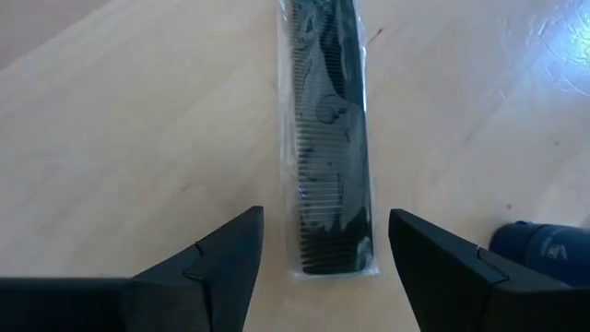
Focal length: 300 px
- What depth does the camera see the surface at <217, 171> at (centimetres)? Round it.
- about 11 centimetres
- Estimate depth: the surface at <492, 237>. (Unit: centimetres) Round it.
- about 13 centimetres
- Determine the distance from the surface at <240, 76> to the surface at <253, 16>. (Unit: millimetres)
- about 25 millimetres
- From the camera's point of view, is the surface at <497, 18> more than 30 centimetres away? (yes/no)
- no
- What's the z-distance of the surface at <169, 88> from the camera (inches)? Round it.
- about 4 inches
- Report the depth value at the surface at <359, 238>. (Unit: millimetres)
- about 113 millimetres
